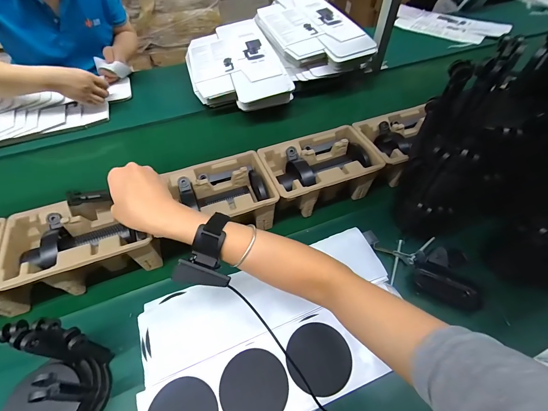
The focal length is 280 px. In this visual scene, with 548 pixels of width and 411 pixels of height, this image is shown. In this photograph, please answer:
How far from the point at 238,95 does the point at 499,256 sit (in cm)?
71.1

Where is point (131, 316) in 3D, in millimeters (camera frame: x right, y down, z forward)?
(-236, 183, 462)

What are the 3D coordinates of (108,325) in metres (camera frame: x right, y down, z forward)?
(-0.263, 0.191, 0.444)

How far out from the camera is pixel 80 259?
1.414 feet

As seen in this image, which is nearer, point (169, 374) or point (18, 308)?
point (169, 374)

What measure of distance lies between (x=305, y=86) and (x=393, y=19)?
0.325m

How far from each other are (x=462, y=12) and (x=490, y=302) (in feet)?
4.719

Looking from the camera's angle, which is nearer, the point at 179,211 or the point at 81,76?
the point at 179,211

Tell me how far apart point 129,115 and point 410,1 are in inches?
59.47

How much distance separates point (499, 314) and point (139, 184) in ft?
2.182

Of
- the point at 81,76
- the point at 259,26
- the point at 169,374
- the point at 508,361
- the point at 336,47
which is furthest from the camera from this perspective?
the point at 259,26

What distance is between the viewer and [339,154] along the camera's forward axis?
61.2 centimetres

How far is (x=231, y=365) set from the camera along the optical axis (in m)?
0.401

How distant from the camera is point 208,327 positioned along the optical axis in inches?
17.61

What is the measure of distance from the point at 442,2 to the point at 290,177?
4.735ft

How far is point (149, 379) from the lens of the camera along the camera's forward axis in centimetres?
40.2

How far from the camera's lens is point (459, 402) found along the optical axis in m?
0.200

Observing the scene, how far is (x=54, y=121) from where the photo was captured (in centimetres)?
77.7

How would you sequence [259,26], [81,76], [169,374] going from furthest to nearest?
[259,26] > [81,76] > [169,374]

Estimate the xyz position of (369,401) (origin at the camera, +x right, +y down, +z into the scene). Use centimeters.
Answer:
(14.6, 29.9, 42.7)

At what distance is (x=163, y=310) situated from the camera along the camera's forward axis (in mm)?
453

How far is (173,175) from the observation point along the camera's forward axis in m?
0.539

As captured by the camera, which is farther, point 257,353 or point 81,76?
point 81,76
